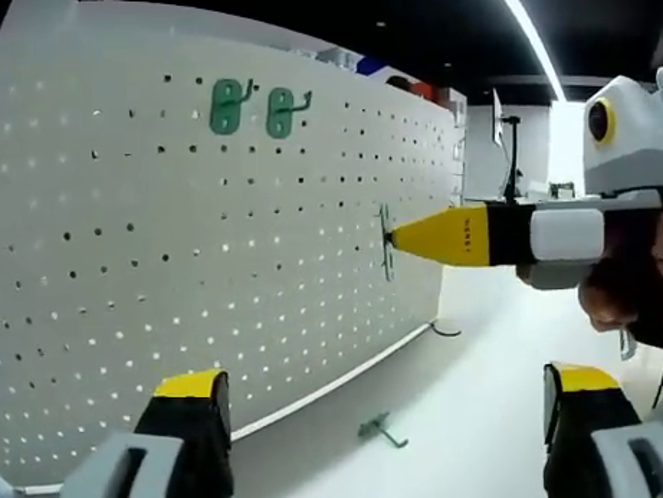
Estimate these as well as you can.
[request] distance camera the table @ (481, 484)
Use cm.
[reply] The depth is 19.8 centimeters.
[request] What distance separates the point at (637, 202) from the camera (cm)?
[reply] Roughly 7.7 centimeters.
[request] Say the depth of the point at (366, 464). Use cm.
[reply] I'd say 24.6 centimeters.
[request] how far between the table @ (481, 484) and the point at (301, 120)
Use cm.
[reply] roughly 38.2 centimeters
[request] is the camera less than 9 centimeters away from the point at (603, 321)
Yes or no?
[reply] No.
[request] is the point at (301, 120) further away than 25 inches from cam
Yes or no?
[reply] No.
